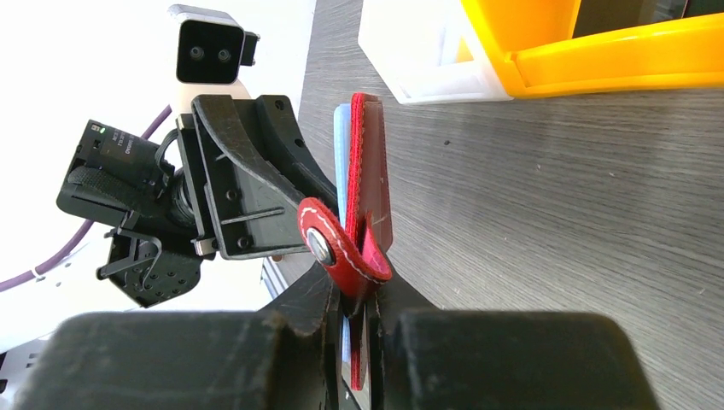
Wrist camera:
Of the surface at x=623, y=100 and the surface at x=94, y=219, the lower depth value goes to the surface at x=623, y=100.
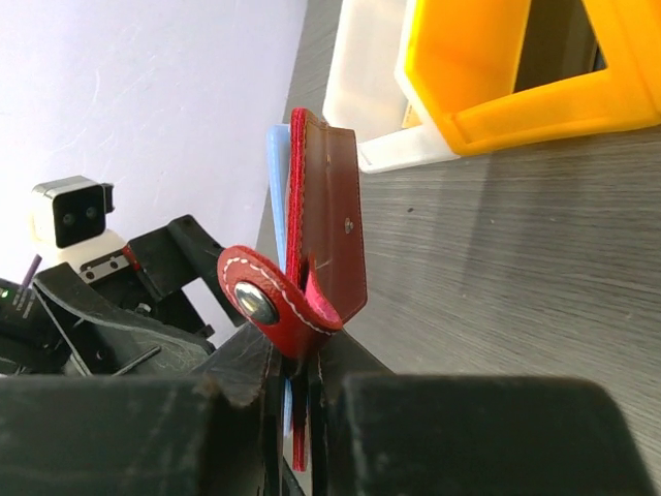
Of the surface at x=339, y=150 and the surface at x=577, y=280, the lower depth value goes to the surface at x=339, y=150.
